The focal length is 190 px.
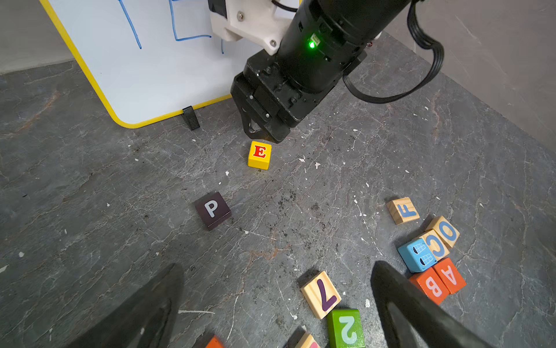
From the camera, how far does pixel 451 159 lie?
13.94 inches

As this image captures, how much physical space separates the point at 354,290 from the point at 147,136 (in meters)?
0.32

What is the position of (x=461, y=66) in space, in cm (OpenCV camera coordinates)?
(49.0, -24.8, 51.6)

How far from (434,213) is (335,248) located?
17.4 centimetres

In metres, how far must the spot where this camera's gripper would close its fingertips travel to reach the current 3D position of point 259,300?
0.13

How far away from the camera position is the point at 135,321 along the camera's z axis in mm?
66

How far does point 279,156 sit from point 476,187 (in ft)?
1.13

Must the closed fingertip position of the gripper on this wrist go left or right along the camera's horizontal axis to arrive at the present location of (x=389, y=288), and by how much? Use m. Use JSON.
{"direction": "right", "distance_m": 0.047}

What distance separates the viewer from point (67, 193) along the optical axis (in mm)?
214

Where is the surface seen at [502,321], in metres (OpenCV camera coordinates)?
(0.267, 0.173, 0.230)

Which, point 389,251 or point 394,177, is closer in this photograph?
point 389,251

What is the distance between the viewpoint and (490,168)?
362mm

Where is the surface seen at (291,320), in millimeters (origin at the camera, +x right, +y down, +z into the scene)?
(14, 144, 194)

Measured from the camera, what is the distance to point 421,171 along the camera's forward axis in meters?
0.33

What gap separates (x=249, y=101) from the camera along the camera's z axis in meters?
0.17

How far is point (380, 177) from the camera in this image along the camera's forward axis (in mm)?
305

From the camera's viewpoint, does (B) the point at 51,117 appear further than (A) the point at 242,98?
Yes

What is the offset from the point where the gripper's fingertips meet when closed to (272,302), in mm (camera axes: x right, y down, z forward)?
(-5, 80, 103)

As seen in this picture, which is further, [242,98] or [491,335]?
[491,335]

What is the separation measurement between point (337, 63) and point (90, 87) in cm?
35.5

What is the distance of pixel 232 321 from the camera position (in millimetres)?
186

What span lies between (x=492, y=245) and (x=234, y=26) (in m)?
0.43

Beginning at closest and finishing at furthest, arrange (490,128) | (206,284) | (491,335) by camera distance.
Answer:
1. (206,284)
2. (491,335)
3. (490,128)

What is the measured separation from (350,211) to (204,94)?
25.8 centimetres

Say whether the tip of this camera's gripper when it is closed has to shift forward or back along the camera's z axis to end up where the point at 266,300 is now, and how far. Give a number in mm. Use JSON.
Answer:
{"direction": "forward", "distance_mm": 103}

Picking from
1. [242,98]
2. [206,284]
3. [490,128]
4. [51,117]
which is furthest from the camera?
[490,128]

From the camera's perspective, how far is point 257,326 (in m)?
0.19
